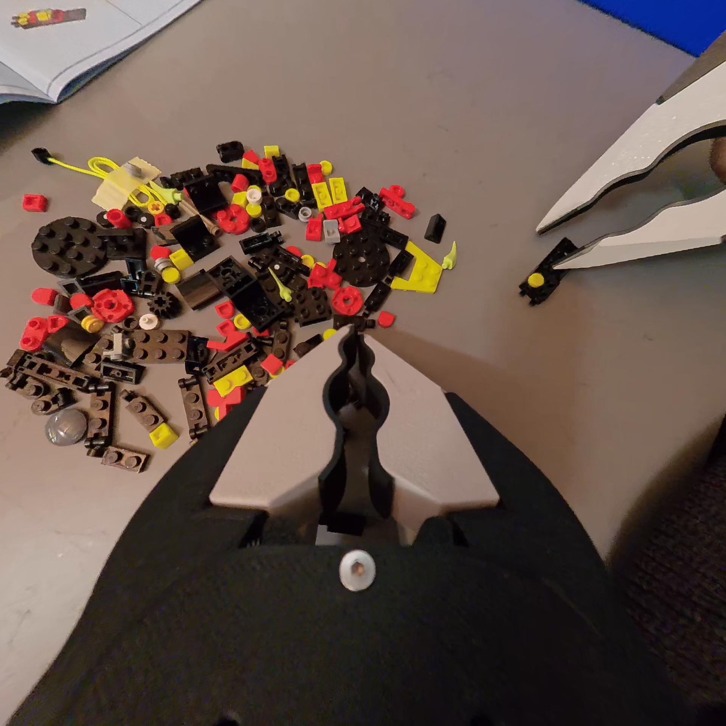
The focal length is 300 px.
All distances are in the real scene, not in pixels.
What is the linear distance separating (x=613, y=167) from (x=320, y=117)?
6.43 inches

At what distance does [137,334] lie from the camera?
14.2 centimetres

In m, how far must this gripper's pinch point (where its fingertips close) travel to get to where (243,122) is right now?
0.148

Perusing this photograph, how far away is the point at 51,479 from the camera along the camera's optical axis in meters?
0.130

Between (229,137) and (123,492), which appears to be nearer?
(123,492)

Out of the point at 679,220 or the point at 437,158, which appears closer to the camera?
the point at 679,220

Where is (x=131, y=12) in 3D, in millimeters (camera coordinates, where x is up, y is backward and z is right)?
(210, -183, -139)

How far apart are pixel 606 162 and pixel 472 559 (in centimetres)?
19.5

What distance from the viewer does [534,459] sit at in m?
0.161

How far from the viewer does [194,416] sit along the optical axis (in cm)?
13.9

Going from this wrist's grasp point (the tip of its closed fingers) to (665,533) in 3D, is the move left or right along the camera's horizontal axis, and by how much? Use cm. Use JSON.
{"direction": "right", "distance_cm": 13.8}

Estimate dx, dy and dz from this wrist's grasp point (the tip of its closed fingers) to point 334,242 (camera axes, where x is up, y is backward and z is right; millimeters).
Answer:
(52, -14, -16)

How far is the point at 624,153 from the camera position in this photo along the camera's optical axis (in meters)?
0.146

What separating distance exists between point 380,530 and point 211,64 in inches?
11.05

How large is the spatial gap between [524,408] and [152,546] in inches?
6.62

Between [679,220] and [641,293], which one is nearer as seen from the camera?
[679,220]

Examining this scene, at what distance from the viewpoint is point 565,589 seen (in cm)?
5.2

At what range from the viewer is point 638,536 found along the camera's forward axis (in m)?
0.159

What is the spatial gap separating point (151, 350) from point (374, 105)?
0.652 ft

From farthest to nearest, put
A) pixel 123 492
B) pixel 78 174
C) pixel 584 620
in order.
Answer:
pixel 78 174, pixel 123 492, pixel 584 620

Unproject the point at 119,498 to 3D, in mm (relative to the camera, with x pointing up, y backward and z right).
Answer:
(-59, -132, -106)

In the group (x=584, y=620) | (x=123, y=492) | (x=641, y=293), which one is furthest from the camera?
(x=641, y=293)

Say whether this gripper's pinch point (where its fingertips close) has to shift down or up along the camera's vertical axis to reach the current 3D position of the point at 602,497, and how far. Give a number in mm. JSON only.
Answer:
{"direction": "down", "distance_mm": 86}

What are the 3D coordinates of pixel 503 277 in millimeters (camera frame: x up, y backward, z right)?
(51, -182, 84)

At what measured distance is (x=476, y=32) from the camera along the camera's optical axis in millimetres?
221

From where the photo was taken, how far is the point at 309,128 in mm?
185

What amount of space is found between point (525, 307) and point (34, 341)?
24.7cm
